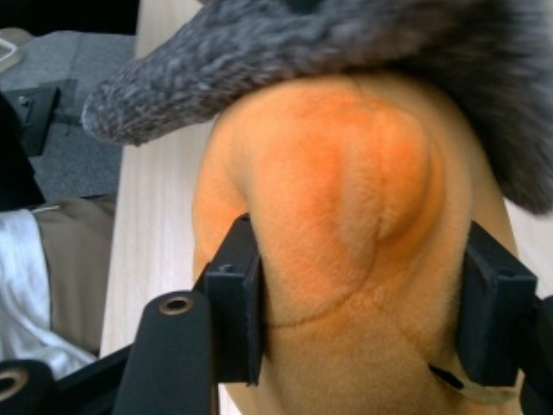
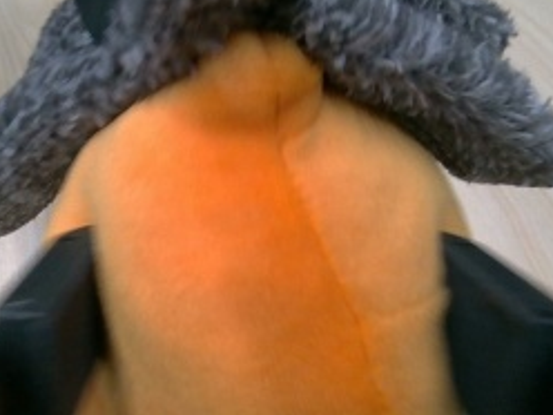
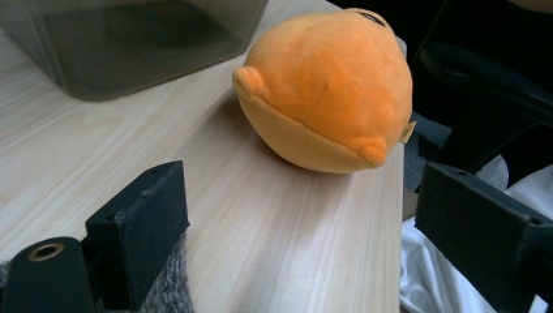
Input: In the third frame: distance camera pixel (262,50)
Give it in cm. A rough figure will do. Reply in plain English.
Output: Depth: 18 cm.
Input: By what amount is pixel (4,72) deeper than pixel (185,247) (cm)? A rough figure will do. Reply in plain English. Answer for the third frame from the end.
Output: 122 cm, approximately.
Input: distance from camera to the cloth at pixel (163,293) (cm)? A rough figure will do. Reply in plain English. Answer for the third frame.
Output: Depth: 13 cm.
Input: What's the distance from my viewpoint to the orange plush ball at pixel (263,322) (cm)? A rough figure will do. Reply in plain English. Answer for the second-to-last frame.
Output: Its depth is about 7 cm.
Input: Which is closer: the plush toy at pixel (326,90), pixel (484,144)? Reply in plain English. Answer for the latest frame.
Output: The plush toy at pixel (326,90) is the nearer one.
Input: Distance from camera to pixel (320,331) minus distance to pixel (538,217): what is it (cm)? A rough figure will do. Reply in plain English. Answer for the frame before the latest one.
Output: I'd say -17 cm.
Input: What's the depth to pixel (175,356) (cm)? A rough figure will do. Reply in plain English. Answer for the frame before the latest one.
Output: I'd estimate 7 cm.
